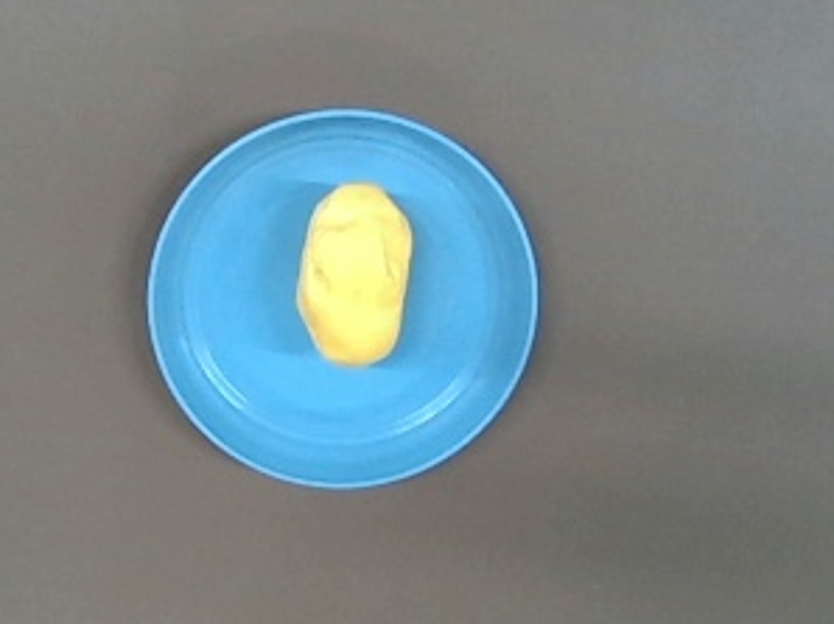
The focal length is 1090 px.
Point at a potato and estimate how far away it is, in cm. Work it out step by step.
Pixel: (356, 239)
Endpoints: (342, 365), (365, 184)
Apparent size = √((365 − 342)² + (365 − 184)²) = 182 px
True size ≈ 8.7 cm
Distance = focal length × true size / apparent size = 1090 × 8.7 / 182 = 52.1 cm
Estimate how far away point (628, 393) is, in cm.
58.4
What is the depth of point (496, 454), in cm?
59.4
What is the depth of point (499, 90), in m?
0.55
